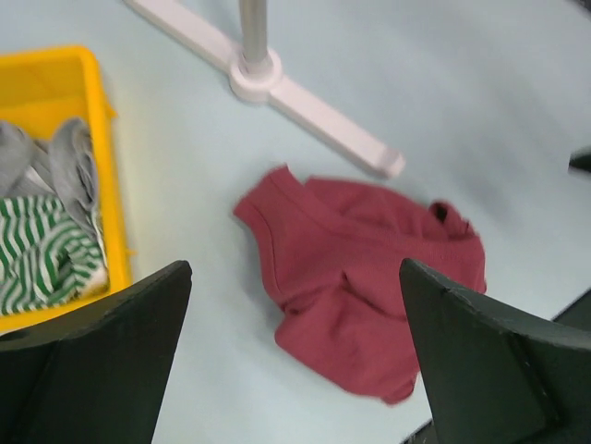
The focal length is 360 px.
Query: If the robot shifts sideways to the camera's left, does it go toward or away from the yellow bin at <52, 85>?
Result: toward
Query: If you cut the picture in two and binned the half without the part of the yellow bin at <52, 85>, which half, right or left, did you bin?
Result: right
